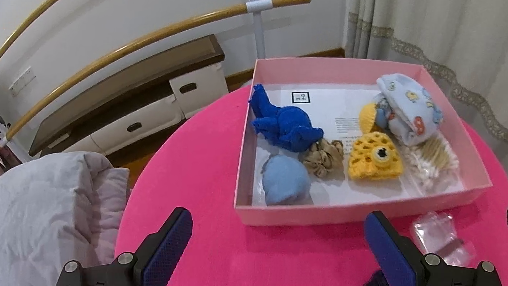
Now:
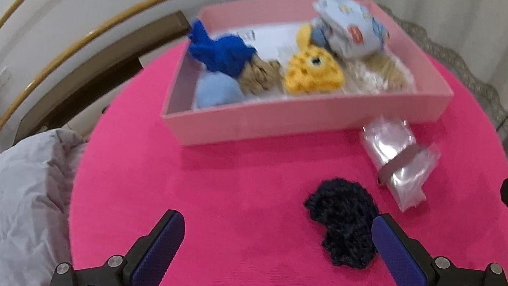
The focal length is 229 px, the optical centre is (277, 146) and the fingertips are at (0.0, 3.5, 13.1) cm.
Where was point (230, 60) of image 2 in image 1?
[297, 141]
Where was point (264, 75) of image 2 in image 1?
[330, 161]
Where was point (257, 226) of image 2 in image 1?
out of view
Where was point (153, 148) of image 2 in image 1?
[214, 221]
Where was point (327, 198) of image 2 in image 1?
out of view
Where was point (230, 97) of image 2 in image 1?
[301, 189]
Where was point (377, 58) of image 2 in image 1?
[430, 143]
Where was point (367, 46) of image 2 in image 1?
[426, 135]
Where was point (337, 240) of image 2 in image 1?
out of view
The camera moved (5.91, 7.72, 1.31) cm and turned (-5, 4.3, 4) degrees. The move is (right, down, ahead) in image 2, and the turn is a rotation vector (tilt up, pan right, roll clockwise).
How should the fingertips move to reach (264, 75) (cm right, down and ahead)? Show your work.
Same point in image 1: (330, 161)
Lens distortion: small
Corrected for the turn = (330, 161) rotated by (5, -4.3, -4) degrees = (312, 138)
Parallax in y = 138 − 75 = 63 px
Pixels from centre = 138 − 146 = -8 px
Depth = (focal length × move down − pixels from centre × move ahead) / parallax = (229 × 7.72 − (-8) × 1.31) / 63 = (1767.88 − (-10.48)) / 63 = 1778.36 / 63 = 28.2 cm
Right of the camera ≈ -1.7 cm
Down from the camera ≈ -9.1 cm
From the fingertips = (right, down, depth) − fingertips = (-1.7, -9.1, 28.2) − (0.0, 3.5, 13.1) = (-1.7, -12.6, 15.1) cm
Between the fingers? no
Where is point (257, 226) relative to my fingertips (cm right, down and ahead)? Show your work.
Same point in image 1: out of view, so can't triangulate
Depth by eye ≈ 20.6 cm
Right of the camera ≈ -1.9 cm
Down from the camera ≈ 7.4 cm
From the fingertips = (right, down, depth) − fingertips = (-1.9, 7.4, 20.6) − (0.0, 3.5, 13.1) = (-1.9, 3.9, 7.5) cm
Between the fingers? no
